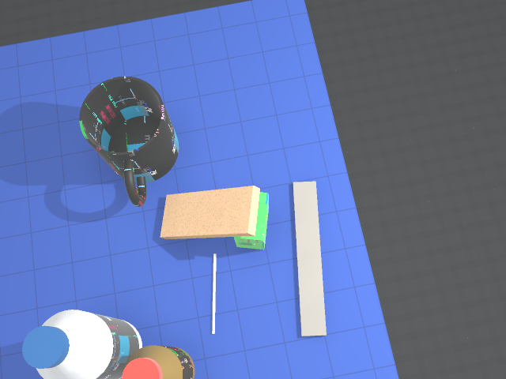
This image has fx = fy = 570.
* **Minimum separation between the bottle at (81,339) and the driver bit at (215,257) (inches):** 2.9 inches
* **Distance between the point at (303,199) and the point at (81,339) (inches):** 11.1 inches
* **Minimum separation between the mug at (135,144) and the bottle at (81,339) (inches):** 4.4 inches
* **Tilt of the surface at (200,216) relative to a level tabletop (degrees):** 34°
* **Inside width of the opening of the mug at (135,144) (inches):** 3.1 inches
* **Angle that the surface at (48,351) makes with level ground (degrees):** 0°
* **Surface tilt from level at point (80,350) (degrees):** 64°
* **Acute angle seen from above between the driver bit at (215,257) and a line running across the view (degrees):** 90°
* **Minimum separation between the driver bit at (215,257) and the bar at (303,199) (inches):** 3.4 inches
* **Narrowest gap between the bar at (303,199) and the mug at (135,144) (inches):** 5.3 inches
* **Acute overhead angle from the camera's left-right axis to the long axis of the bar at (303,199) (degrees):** 88°
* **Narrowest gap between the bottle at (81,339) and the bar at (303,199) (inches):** 6.5 inches
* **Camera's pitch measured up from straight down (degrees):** 16°
